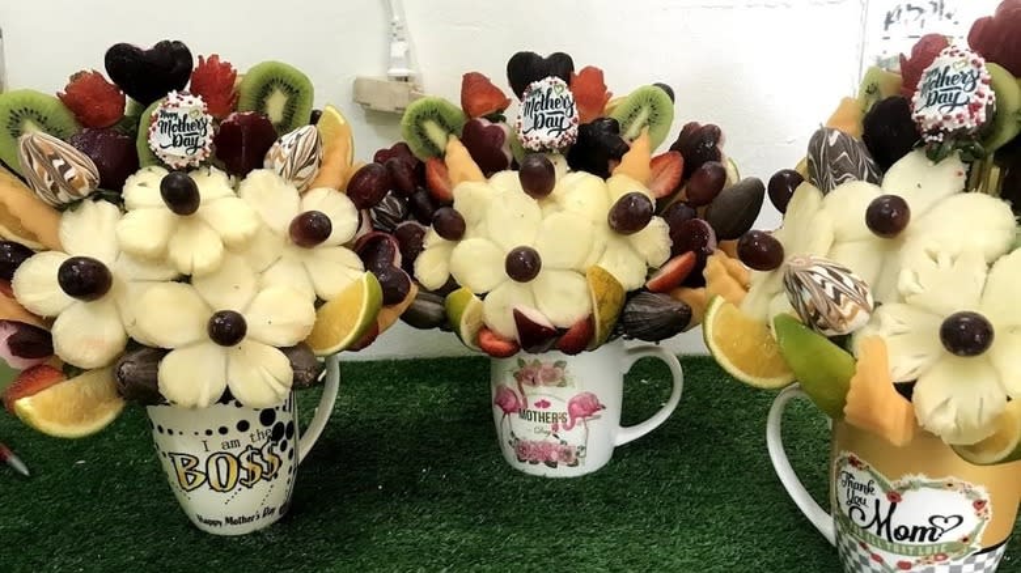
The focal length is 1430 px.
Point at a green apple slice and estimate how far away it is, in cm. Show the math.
Pixel: (816, 364)
Edge pixels: (779, 314), (843, 415)
Apparent span = √((843 − 779)² + (415 − 314)²) = 120 px
Physical span ≈ 6.4 cm
Depth = focal length × physical span ÷ apparent span = 1430 × 6.4 ÷ 120 = 76.3 cm
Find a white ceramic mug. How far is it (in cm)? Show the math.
Pixel: (237, 457)
Edge pixels: (170, 488), (333, 408)
Apparent span = √((333 − 170)² + (488 − 408)²) = 182 px
Physical span ≈ 11.6 cm
Depth = focal length × physical span ÷ apparent span = 1430 × 11.6 ÷ 182 = 91.1 cm
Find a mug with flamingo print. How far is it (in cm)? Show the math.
Pixel: (570, 407)
Edge pixels: (496, 429), (682, 374)
Apparent span = √((682 − 496)² + (429 − 374)²) = 194 px
Physical span ≈ 13.4 cm
Depth = focal length × physical span ÷ apparent span = 1430 × 13.4 ÷ 194 = 98.8 cm
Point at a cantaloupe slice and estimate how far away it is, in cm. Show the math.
Pixel: (878, 397)
Edge pixels: (860, 340), (894, 445)
Apparent span = √((894 − 860)² + (445 − 340)²) = 110 px
Physical span ≈ 5.8 cm
Depth = focal length × physical span ÷ apparent span = 1430 × 5.8 ÷ 110 = 75.4 cm
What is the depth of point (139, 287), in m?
0.835
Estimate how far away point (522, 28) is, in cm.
117.0
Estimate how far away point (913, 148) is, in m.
0.822
